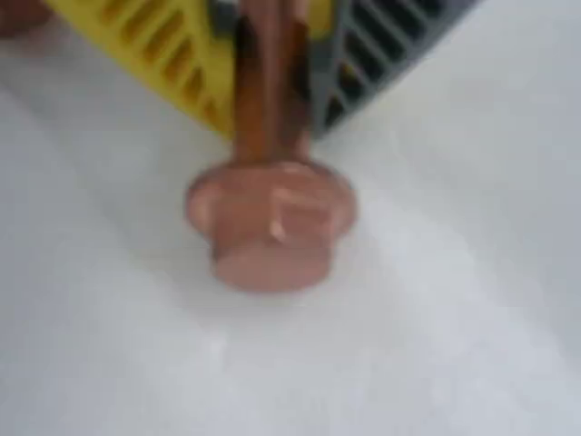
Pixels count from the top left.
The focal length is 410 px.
distance camera to the surface at (44, 191) ... 109 millimetres
range the surface at (544, 113) to the surface at (412, 267) ... 57 millimetres
the surface at (125, 286) / the surface at (414, 339) distance ... 89 millimetres
the surface at (544, 113) depth ... 117 millimetres
depth of the surface at (125, 286) ... 118 millimetres
range to the surface at (414, 339) ... 131 millimetres
